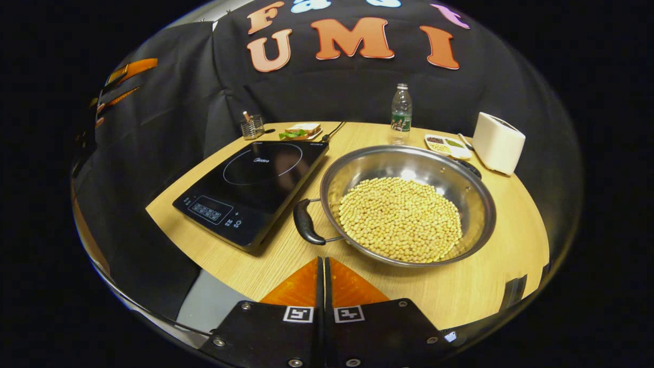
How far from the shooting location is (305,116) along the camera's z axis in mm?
868

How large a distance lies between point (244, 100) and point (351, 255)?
3.655ft

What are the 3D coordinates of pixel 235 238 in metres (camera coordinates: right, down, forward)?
(-0.125, 0.086, 0.203)

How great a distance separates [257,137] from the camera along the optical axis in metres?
0.686

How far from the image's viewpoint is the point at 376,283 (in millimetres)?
181

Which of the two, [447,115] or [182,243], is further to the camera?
[447,115]

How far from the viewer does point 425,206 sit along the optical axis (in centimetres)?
26.3

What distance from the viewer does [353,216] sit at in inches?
10.35

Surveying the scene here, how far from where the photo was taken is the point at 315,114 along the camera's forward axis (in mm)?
850

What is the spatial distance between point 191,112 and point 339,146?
0.918m

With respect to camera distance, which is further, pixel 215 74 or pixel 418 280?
pixel 215 74

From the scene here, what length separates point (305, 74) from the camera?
69.3 centimetres

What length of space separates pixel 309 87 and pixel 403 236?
0.847 meters

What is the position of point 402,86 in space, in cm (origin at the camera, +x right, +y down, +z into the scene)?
(21.9, -31.9, 38.6)

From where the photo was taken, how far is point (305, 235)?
18.1 cm

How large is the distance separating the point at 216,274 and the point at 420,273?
0.989 ft

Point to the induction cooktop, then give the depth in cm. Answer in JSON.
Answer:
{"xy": [254, 190], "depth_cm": 29.2}

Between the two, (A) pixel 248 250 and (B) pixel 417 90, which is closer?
(A) pixel 248 250

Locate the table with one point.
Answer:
(492, 294)
